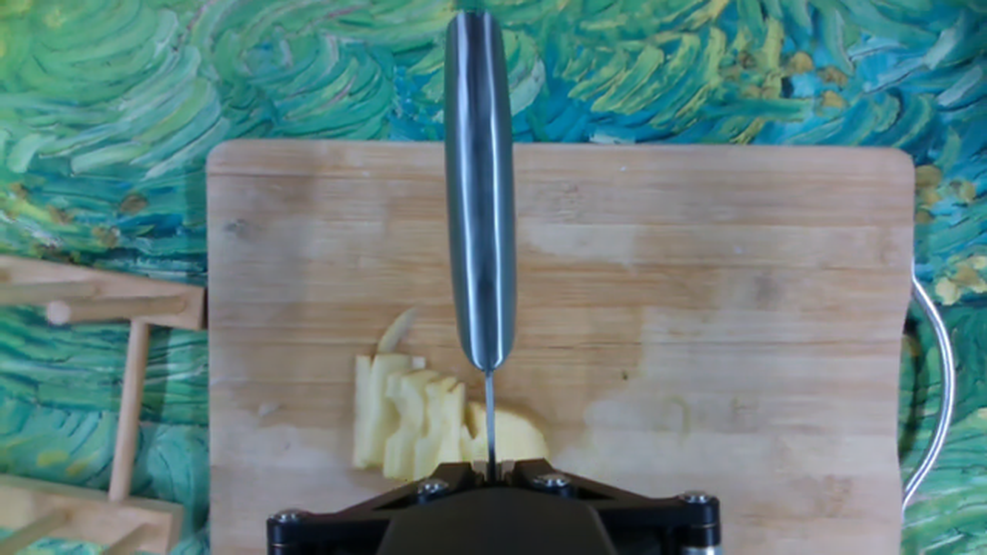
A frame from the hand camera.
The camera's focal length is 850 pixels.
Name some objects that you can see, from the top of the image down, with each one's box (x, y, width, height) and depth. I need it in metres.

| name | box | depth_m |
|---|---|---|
| wooden cutting board | [208, 140, 705, 415] | 0.330 |
| wooden rack | [0, 256, 205, 299] | 0.359 |
| yellow potato slice | [376, 308, 42, 45] | 0.340 |

